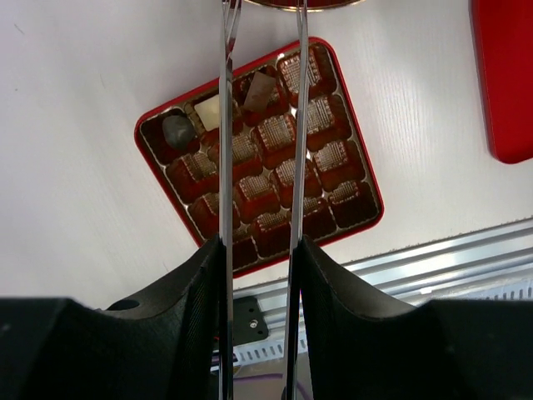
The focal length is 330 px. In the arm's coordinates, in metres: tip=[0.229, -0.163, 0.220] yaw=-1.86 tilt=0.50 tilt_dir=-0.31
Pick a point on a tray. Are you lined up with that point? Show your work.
Tray: at (343, 204)
Spot straight below the gripper: (258, 149)
Gap right in the image ≈ 0.087 m
Gap up in the image ≈ -0.054 m
Image right, in the arm's axes = (cos(yaw), sin(yaw)) = (cos(-1.86), sin(-1.86)) = (-0.285, -0.958)
Image up, in the arm's axes = (-sin(yaw), cos(yaw)) = (0.958, -0.285)
Move = gap right × image right + gap up × image up = 0.087 × (-0.285, -0.958) + (-0.054) × (0.958, -0.285) = (-0.077, -0.068) m
Target = tip + move = (0.229, -0.163) + (-0.077, -0.068) = (0.152, -0.231) m
Distance to move = √((-0.077)² + (-0.068)²) = 0.103 m
Lined up (within 0.02 m)? 0.103 ≥ 0.02, so no
